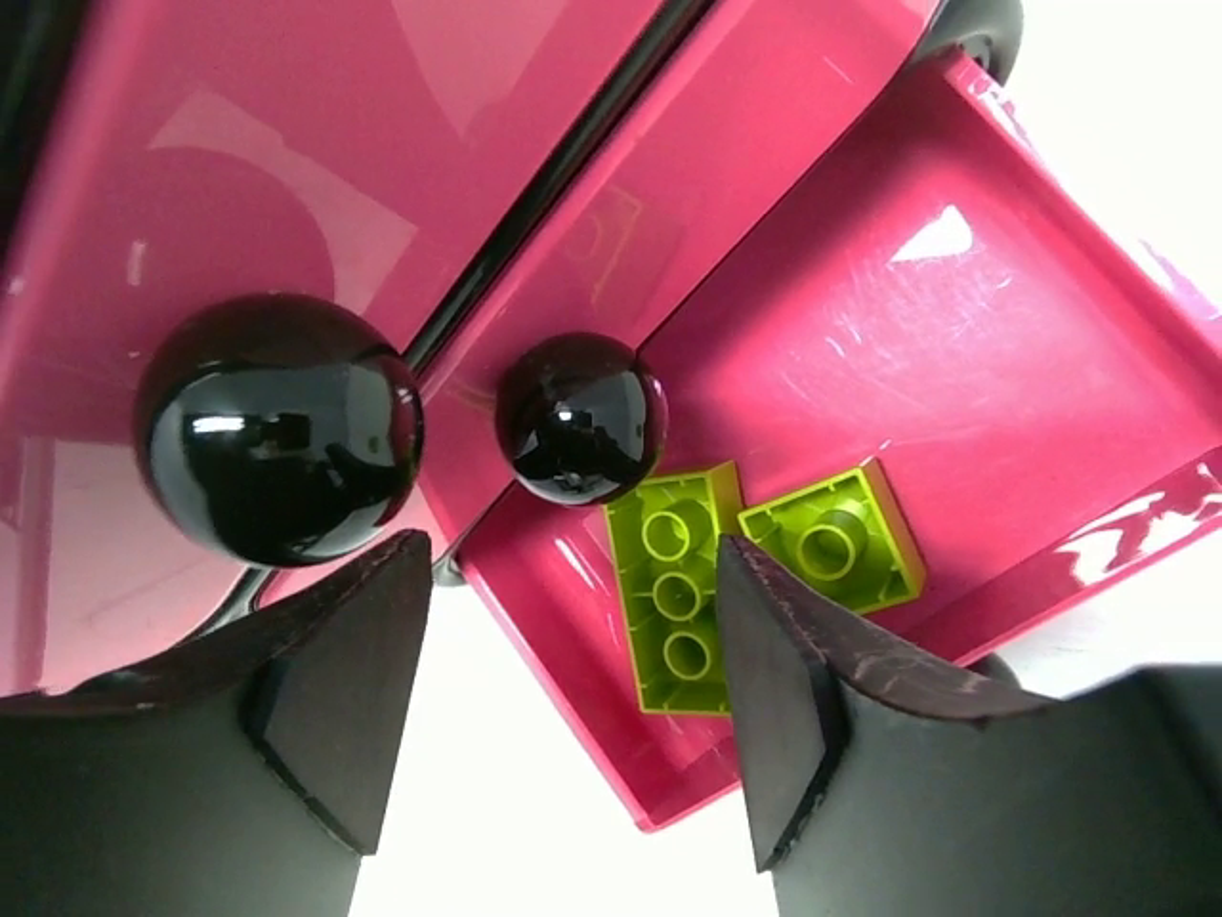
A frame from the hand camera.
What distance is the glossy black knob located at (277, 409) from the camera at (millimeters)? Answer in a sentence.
The glossy black knob located at (277, 409) appears at a camera distance of 74 millimeters.

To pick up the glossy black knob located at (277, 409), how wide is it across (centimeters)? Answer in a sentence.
The breadth of the glossy black knob located at (277, 409) is about 2.9 centimeters.

